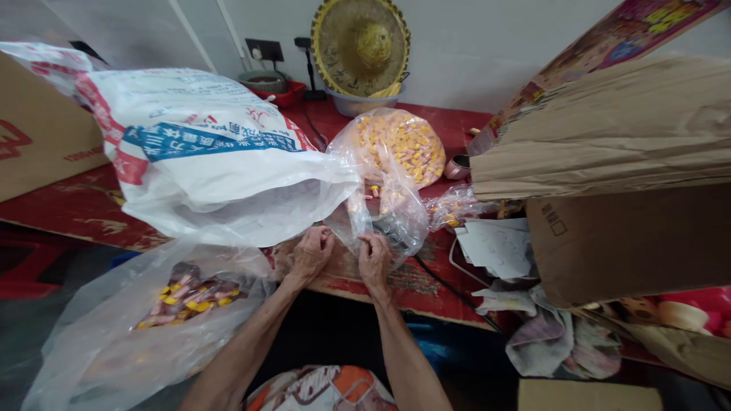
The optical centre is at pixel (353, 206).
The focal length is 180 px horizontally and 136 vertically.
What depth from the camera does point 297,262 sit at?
36.3 cm

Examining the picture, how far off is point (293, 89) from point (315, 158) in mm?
731

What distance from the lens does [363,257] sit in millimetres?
368

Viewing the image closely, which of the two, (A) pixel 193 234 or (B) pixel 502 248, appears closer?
(A) pixel 193 234

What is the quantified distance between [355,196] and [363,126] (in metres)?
0.373

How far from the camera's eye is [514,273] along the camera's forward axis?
1.166 feet

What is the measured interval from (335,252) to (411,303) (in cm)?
21.0

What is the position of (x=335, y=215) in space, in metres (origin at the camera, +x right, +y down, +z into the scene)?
(-0.049, 0.032, 0.491)

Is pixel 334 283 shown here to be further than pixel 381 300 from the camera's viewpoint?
Yes

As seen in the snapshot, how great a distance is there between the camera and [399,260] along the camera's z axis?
39.6 centimetres

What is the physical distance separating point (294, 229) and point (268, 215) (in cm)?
9.5

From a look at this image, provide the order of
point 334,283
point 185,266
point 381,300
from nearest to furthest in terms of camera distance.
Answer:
1. point 381,300
2. point 334,283
3. point 185,266

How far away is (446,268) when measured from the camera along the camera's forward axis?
0.409m

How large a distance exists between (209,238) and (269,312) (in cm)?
21.2

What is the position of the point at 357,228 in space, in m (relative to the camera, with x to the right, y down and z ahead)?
(0.011, 0.072, 0.441)

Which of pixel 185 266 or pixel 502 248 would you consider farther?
pixel 185 266

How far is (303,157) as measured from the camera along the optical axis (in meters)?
0.414

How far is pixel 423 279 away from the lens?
394 millimetres

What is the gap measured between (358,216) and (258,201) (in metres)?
0.292

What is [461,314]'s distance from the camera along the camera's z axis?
359 mm

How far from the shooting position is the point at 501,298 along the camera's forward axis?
1.078ft

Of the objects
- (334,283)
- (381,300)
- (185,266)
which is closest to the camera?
(381,300)

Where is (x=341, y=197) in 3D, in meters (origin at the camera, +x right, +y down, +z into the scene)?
(-0.032, -0.033, 0.473)
